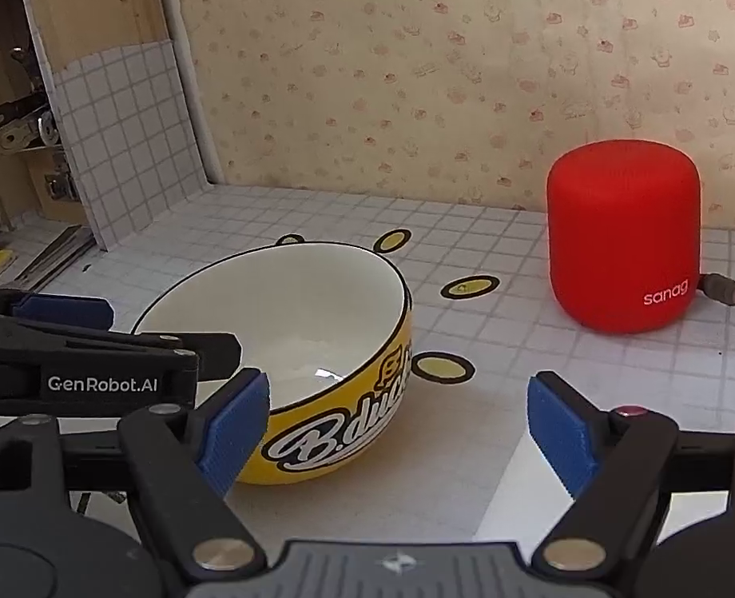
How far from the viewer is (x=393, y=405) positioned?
0.216m

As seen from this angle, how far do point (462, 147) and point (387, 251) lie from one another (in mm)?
96

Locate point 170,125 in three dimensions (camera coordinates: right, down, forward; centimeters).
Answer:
(-18.3, -15.5, 51.3)

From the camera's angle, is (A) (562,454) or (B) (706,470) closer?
(B) (706,470)

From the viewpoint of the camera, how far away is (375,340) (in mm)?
250

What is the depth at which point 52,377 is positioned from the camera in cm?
15.1

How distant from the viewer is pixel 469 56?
36.9 cm

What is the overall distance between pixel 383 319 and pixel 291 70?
28.9 cm

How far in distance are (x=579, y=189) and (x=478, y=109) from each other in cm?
16.1

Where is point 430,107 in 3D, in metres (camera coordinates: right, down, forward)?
(0.044, -0.136, 0.410)

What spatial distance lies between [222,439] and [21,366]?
0.252 ft

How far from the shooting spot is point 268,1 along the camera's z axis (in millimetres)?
419

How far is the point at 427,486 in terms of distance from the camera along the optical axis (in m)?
0.229

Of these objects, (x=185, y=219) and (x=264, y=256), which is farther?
(x=185, y=219)

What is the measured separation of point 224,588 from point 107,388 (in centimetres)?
13.1

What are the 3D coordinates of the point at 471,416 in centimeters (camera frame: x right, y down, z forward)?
(4.5, 5.2, 25.7)

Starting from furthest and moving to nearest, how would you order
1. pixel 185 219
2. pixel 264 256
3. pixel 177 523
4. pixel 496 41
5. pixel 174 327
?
pixel 185 219 > pixel 496 41 > pixel 264 256 > pixel 174 327 > pixel 177 523

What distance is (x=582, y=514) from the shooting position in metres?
0.066

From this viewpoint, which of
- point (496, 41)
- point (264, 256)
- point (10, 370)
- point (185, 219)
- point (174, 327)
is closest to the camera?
point (10, 370)

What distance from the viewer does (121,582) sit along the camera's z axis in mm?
53

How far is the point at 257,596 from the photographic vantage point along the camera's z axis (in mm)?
54

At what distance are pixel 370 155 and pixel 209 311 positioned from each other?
0.240 metres

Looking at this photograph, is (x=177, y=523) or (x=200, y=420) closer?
(x=177, y=523)
